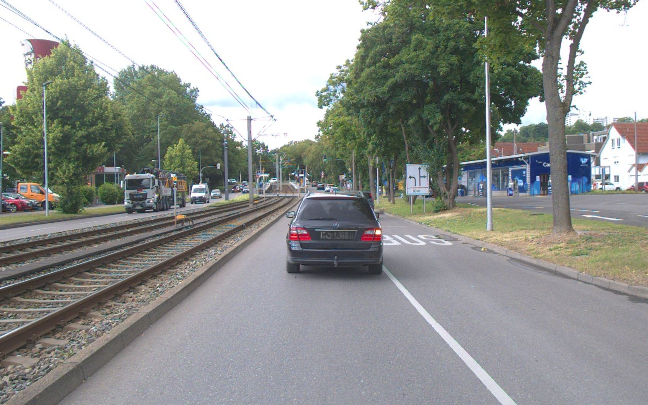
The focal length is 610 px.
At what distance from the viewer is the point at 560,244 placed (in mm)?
13828

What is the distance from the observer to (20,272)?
10848mm

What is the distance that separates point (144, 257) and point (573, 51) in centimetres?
1179

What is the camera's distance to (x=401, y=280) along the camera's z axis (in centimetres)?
1052

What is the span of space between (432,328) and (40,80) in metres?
42.4

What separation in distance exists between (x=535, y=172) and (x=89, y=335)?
60.5m

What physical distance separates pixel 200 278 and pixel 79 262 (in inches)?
171

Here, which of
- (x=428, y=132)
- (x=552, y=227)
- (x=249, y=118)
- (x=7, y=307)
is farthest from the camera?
(x=249, y=118)

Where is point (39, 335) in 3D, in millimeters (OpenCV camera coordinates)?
(-2824, 1257, 6091)

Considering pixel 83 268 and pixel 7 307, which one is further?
pixel 83 268

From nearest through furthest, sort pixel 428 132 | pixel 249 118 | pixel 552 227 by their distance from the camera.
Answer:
1. pixel 552 227
2. pixel 428 132
3. pixel 249 118

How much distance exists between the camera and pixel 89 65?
44.6 m

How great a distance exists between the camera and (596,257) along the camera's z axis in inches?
454

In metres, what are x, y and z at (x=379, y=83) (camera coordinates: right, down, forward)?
(2.74, -5.55, 29.63)

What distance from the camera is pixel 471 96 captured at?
29207 mm

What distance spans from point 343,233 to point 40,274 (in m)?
5.58

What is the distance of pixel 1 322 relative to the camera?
7.11 meters

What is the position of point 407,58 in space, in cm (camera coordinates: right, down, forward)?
(394, -647, 2861)

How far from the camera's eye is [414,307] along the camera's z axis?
8.29 meters

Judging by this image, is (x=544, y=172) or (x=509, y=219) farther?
(x=544, y=172)

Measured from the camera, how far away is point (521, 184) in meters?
63.8

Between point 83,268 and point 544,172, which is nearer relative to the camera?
point 83,268

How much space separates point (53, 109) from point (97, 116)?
278cm
